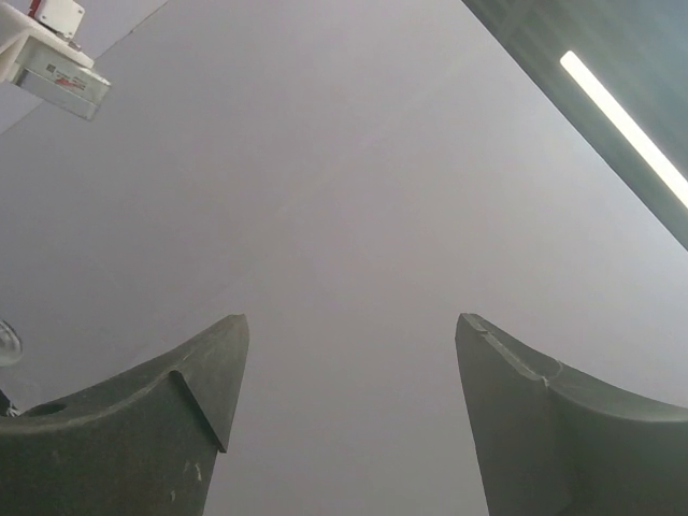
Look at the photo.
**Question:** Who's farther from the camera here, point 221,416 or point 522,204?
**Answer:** Point 522,204

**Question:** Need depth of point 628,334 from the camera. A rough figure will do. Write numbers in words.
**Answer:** Seven hundred thirty-four millimetres

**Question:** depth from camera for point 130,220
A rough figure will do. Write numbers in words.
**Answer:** Seven hundred thirty-six millimetres

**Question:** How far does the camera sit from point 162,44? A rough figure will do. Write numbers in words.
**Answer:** Seven hundred fifty-nine millimetres

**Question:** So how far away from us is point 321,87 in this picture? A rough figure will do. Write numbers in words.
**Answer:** Seven hundred sixty millimetres

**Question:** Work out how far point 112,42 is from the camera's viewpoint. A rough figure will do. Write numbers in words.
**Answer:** Seven hundred fifty-one millimetres

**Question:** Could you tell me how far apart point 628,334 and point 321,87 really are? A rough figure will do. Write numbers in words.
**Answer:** Six hundred thirty-seven millimetres

